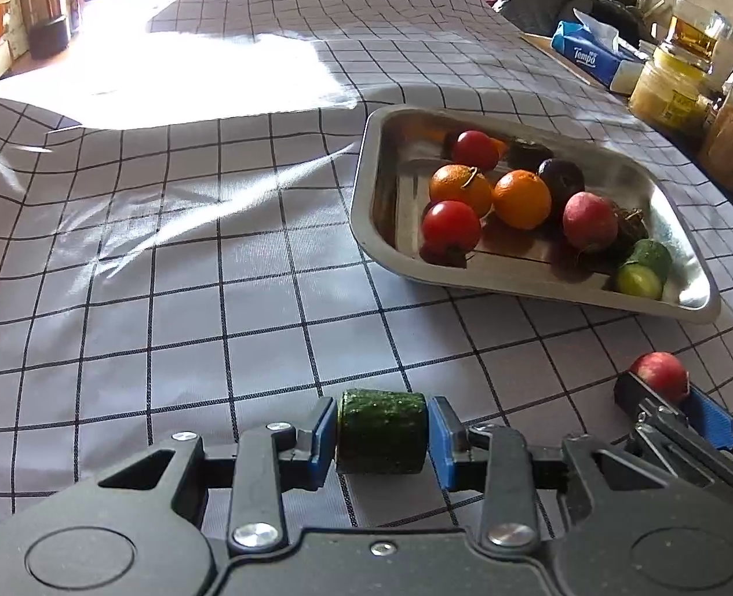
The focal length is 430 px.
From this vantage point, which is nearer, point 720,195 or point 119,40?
point 720,195

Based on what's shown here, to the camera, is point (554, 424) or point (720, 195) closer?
point (554, 424)

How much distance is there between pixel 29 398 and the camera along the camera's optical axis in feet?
0.550

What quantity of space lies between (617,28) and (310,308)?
1.064 meters

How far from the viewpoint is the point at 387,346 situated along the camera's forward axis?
212 mm

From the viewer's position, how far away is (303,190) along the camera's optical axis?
0.909 ft

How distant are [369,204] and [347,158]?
0.091 m

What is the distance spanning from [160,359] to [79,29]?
4.382 metres

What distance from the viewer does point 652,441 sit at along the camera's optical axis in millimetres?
134

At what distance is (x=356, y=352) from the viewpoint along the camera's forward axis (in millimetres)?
208

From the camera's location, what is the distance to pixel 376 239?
21.1 centimetres

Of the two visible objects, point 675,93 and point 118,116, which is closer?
point 118,116

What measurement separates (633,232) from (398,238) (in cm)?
16.8

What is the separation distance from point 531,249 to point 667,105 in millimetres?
377

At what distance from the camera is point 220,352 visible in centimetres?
20.0

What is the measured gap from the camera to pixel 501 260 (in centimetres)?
26.0

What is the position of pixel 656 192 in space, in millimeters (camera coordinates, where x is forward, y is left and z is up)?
(291, -238, 89)

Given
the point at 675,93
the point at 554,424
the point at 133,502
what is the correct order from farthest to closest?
the point at 675,93
the point at 554,424
the point at 133,502

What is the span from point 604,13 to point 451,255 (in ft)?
3.153

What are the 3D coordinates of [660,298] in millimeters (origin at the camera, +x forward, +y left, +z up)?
(223, -181, 0)

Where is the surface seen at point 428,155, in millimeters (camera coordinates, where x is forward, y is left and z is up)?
(315, -46, 108)

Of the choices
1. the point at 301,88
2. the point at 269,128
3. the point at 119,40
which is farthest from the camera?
the point at 119,40

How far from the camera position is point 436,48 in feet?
1.501
